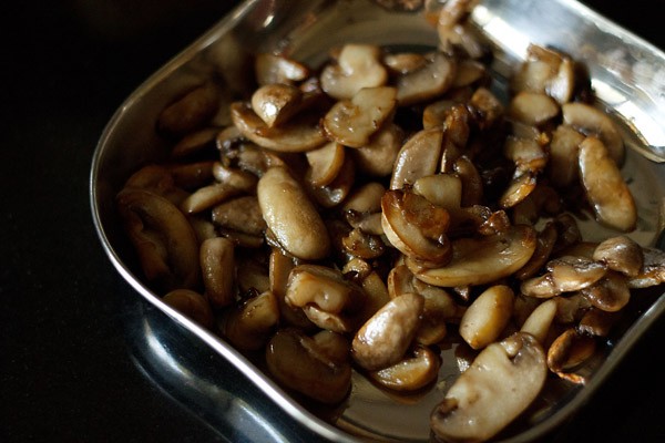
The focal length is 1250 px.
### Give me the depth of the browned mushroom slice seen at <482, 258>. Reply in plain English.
From where the picture was taken, the browned mushroom slice seen at <482, 258> is about 36.1 centimetres away.

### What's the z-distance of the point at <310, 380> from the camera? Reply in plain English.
The distance between the camera and the point at <310, 380> comes out to 33.8 centimetres.

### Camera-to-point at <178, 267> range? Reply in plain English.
The image puts the point at <178, 267> at a depth of 37.3 centimetres.

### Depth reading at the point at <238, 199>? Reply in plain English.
The z-distance from the camera to the point at <238, 199> is 38.6 centimetres.

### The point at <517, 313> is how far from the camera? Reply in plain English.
The range from the camera to the point at <517, 313> is 35.9 centimetres.

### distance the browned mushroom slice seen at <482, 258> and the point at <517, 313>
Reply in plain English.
The direct distance between the browned mushroom slice seen at <482, 258> and the point at <517, 313> works out to 1.9 centimetres.

